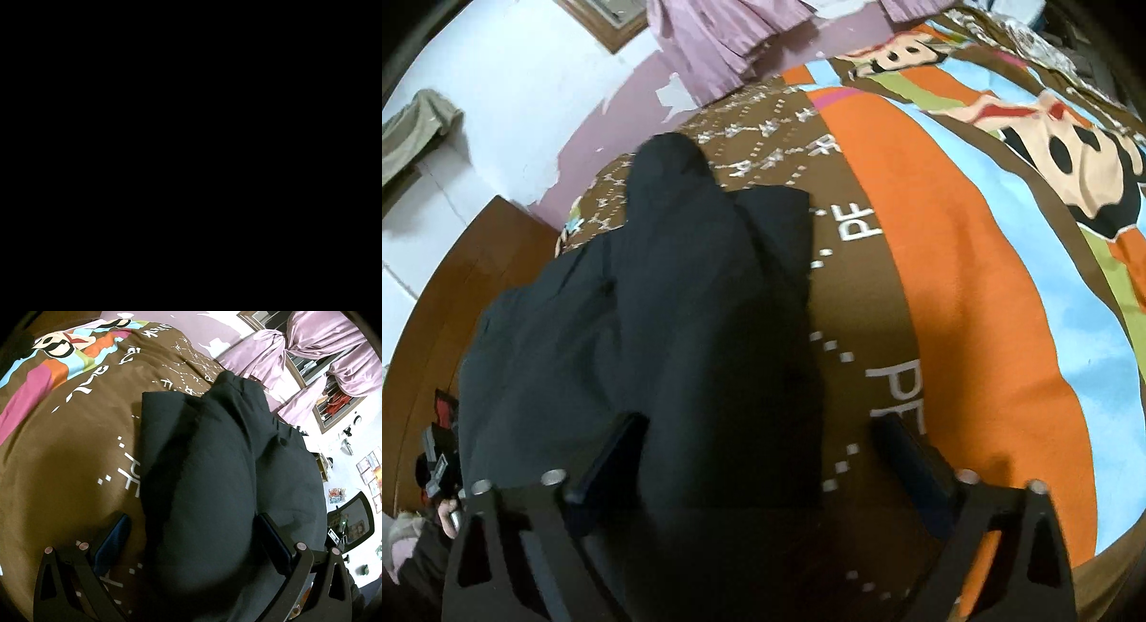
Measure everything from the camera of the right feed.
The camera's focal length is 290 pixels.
In this image, the depth of the bed cover at pixel (979,311) is roughly 10.2 centimetres.
Seen from the camera, the spot at pixel (947,206) lies at a depth of 13.1 centimetres.
In the depth comparison of the spot at pixel (955,137) and the spot at pixel (648,116), the closer one is the spot at pixel (955,137).
Measured from the camera, the spot at pixel (933,281) is 11.7 centimetres away.
The depth of the spot at pixel (640,131) is 86.9 centimetres.
The bed cover at pixel (979,311) and the spot at pixel (894,498) sit about 8.6 centimetres from each other.
